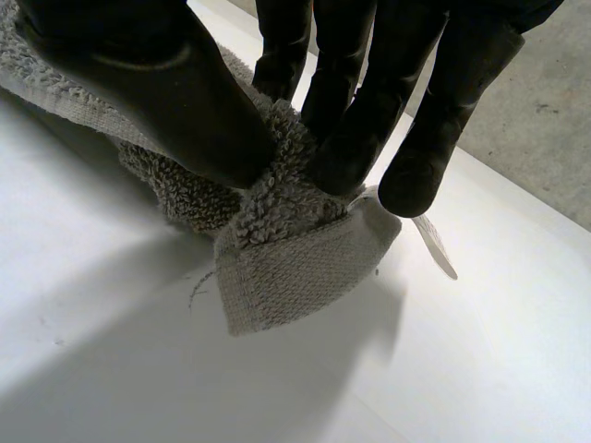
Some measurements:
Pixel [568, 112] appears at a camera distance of 498 mm.
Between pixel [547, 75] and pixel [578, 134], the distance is 93 mm.
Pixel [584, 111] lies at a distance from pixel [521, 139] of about 79 mm.
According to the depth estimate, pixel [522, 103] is 520 mm from the camera.
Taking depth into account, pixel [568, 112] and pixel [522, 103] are 58 mm apart.
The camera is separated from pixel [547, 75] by 496 mm.
